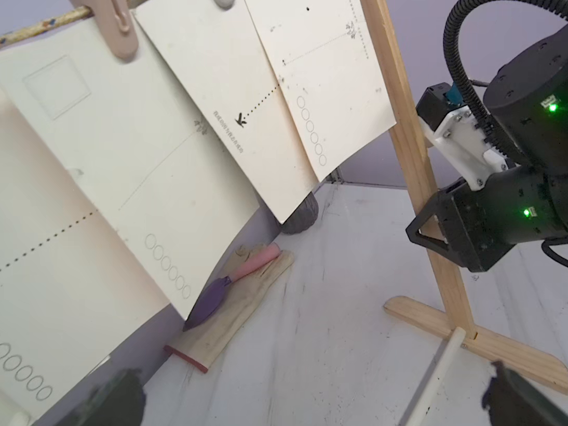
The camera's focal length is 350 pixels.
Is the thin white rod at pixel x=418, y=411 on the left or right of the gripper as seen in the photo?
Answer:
right
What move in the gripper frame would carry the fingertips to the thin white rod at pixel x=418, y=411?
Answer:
right 4.3 in, down 11.6 in, forward 7.2 in
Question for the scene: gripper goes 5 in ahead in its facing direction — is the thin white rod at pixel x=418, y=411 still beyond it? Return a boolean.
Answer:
true
